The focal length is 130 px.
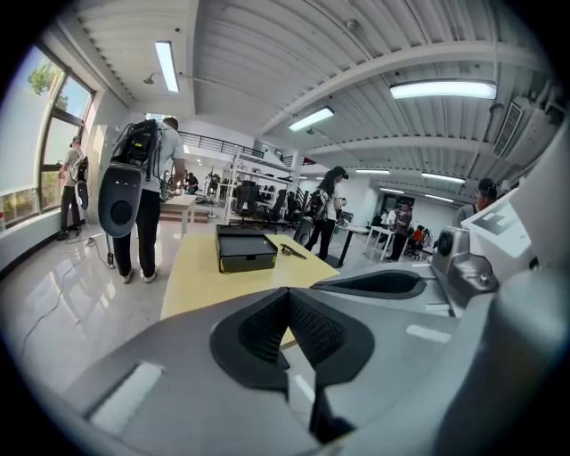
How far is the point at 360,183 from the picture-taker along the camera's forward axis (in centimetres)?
2367.2

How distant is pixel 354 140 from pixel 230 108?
17071 mm

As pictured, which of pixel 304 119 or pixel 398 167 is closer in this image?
pixel 304 119

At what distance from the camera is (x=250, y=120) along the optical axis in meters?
14.915

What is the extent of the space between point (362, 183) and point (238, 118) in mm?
23832

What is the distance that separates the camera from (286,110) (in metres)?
12.062

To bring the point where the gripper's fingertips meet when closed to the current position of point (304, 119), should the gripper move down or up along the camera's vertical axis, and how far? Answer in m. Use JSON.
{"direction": "up", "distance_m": 11.611}

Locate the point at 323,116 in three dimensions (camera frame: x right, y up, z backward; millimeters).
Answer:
(3568, 11072, -10900)

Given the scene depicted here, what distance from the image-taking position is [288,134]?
17341 mm

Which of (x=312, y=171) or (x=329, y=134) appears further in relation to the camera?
(x=312, y=171)

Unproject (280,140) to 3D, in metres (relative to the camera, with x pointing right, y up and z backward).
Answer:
(-1.221, 13.709, -18.976)

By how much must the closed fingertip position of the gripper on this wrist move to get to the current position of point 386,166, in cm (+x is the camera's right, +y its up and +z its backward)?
(1781.1, 1100.5, -1990.0)

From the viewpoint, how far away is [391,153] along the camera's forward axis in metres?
15.555

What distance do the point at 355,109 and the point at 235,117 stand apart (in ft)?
48.026

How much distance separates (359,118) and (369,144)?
4878 mm

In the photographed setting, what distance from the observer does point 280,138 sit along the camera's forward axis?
1865.7 centimetres

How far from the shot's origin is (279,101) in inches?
442.41

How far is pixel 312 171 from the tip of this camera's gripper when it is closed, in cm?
2638.3

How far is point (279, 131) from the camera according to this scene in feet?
55.268

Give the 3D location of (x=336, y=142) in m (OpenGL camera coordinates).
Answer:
(7.178, 12.545, -17.431)

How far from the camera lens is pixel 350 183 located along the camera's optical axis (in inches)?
951.51

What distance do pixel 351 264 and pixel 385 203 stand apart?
1955.8 centimetres

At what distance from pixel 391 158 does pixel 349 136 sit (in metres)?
8.080
